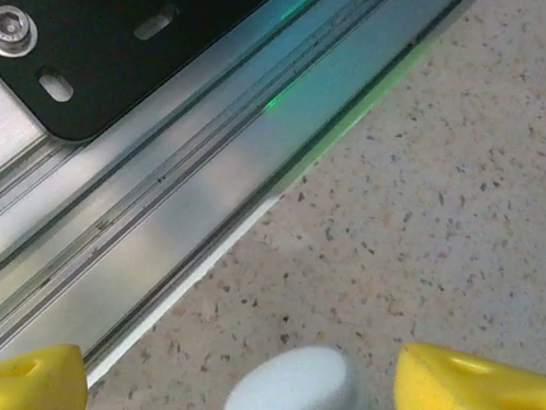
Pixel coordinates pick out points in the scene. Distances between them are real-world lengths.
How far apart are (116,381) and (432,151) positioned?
142 mm

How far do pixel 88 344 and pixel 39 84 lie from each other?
0.08 metres

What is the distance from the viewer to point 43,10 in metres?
0.13

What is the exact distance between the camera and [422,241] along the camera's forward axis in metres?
0.20

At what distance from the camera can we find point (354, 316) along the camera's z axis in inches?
7.17

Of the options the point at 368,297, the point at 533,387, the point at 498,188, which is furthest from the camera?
the point at 498,188

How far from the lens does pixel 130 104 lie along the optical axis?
144 millimetres

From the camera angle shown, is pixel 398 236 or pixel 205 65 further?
pixel 398 236

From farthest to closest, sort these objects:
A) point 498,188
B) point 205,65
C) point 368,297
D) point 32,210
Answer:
point 498,188, point 368,297, point 205,65, point 32,210

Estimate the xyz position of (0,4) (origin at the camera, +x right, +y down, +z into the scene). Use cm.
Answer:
(-7.5, -5.5, 12.8)

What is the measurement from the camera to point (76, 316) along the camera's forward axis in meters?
0.14

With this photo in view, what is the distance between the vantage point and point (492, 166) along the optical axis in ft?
0.70

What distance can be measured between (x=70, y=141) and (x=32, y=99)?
1.6 cm

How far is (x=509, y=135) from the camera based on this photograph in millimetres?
218

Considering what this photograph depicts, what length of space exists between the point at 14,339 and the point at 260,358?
76 millimetres

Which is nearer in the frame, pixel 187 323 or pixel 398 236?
pixel 187 323

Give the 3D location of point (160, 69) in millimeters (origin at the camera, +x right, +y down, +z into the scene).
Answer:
(-34, -41, 147)

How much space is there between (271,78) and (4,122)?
9.0 centimetres

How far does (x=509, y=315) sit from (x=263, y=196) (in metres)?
0.12

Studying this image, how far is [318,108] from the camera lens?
184mm

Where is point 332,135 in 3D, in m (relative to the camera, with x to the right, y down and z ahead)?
(0.021, -0.026, 0.183)

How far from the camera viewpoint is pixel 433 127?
20.1cm

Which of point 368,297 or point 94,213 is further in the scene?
point 368,297
